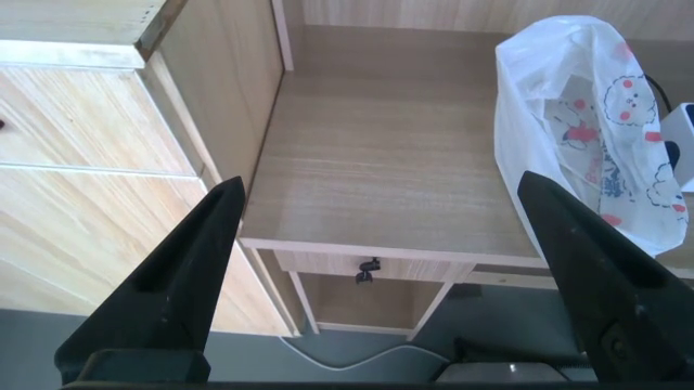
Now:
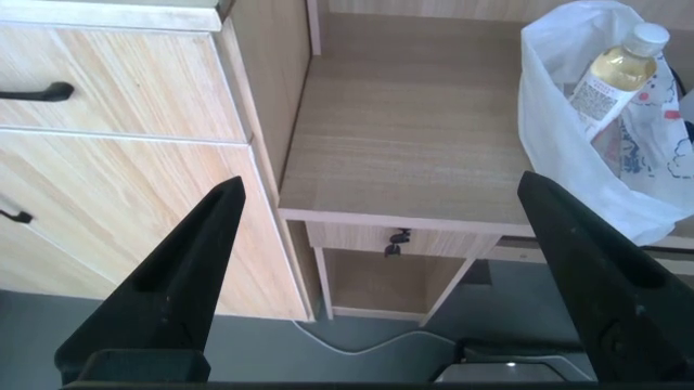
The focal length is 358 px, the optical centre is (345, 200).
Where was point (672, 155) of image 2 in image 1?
[652, 181]
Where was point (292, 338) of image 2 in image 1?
[276, 354]
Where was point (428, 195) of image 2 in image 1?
[398, 222]
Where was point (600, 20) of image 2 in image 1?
[579, 35]
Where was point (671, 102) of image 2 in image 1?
[652, 123]
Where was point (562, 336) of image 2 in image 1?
[553, 350]
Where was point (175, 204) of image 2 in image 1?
[135, 231]
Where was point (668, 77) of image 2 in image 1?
[649, 97]
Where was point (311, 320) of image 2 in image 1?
[296, 335]
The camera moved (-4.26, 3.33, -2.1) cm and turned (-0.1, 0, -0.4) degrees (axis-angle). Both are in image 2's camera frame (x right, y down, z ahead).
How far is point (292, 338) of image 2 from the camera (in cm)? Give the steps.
Same point in image 1: (276, 354)
Lens distortion: small
Without the rotation = (276, 354) rotated by (0.1, 0, 0.4) degrees = (275, 353)
Disparity in x = 275 - 292 = -17 px
Pixels from centre = 275 - 345 = -70 px
Depth = (focal length * move right - pixels from centre * move ahead) / disparity = (358 * (-4.26) - (-70) * (-2.1)) / (-17) = (-1525.08 - 147) / (-17) = -1672.08 / (-17) = 98.4 cm
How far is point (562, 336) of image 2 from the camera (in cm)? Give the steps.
Same point in image 1: (553, 350)
Lens distortion: small
Without the rotation = (553, 350) rotated by (0.1, 0, 0.4) degrees = (552, 351)
Disparity in y = 351 - 336 = 15 px
Pixels from centre = 351 - 200 = 151 px
Depth = (focal length * move down - pixels from centre * move ahead) / disparity = (358 * 3.33 - 151 * (-2.1)) / 15 = (1192.14 - (-317.1)) / 15 = 1509.24 / 15 = 100.6 cm
